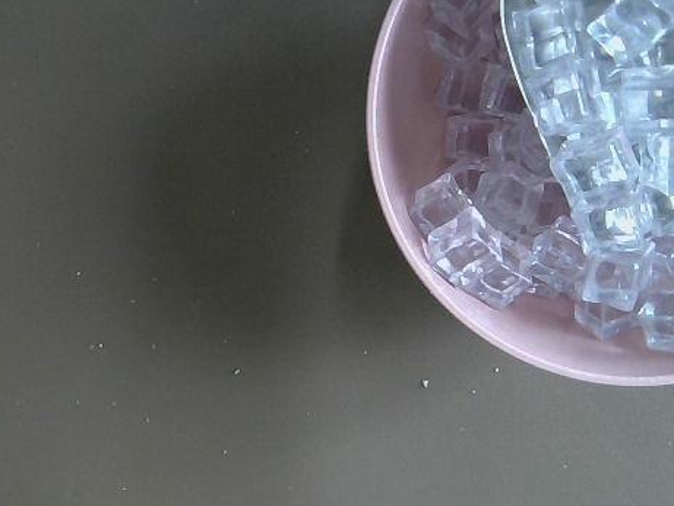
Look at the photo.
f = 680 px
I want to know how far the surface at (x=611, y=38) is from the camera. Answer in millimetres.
~252 mm
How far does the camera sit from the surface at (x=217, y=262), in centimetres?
~35.3 cm
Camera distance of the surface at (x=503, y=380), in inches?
~14.0 in
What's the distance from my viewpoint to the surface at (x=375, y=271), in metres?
~0.352 m
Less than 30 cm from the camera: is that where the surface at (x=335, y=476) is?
No
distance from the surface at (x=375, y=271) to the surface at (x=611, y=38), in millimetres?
~156 mm
